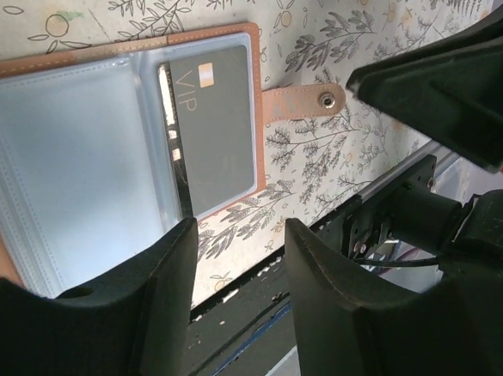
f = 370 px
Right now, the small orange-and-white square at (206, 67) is 8cm from the gripper tips.
